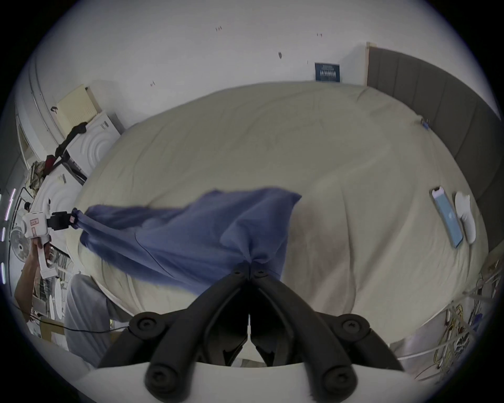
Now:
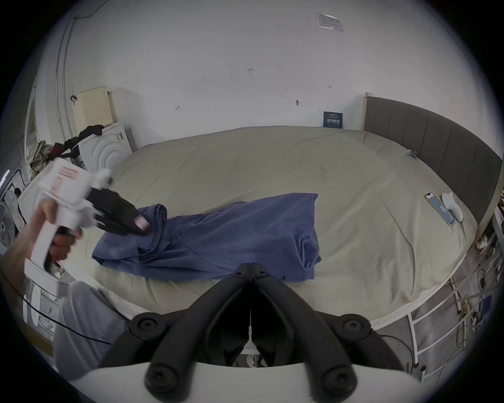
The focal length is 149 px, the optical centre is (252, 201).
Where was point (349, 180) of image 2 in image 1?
[301, 160]
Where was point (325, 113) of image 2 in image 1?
[317, 65]
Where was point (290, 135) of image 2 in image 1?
[262, 95]
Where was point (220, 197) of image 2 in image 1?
[151, 194]
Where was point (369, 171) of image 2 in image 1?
[345, 144]
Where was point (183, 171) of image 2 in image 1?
[139, 161]
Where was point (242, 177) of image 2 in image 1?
[176, 166]
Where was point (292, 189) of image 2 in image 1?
[213, 180]
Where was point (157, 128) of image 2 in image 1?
[138, 107]
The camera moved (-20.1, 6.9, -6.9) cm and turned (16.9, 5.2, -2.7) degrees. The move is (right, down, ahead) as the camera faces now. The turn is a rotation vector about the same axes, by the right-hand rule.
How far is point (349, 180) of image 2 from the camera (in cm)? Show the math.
Match in image 1: (301, 160)
Lens distortion: too large to triangulate
Depth by eye ~ 36.0 cm
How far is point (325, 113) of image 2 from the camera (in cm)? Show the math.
Match in image 1: (317, 65)
Lens distortion: too large to triangulate
Depth by eye ~ 97.4 cm
